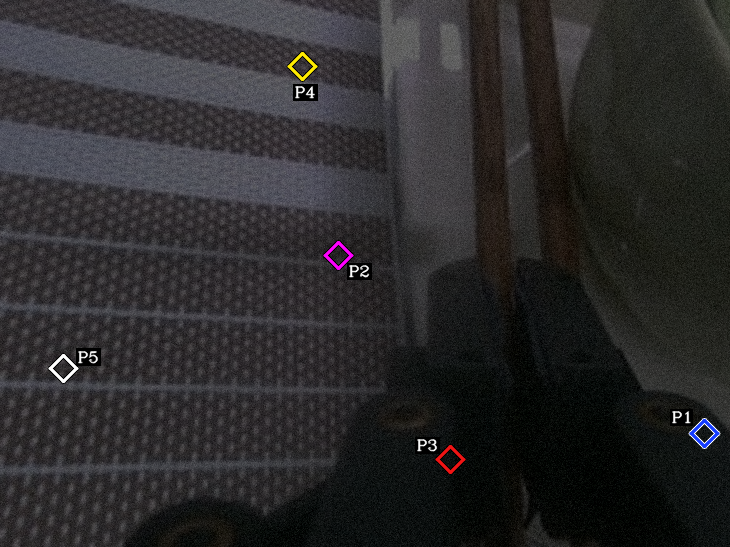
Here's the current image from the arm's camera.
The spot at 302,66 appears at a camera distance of 14.7 centimeters.
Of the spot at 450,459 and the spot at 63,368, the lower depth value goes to the spot at 450,459.
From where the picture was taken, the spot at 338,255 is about 12.9 centimeters away.
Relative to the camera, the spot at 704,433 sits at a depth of 6.3 centimeters.
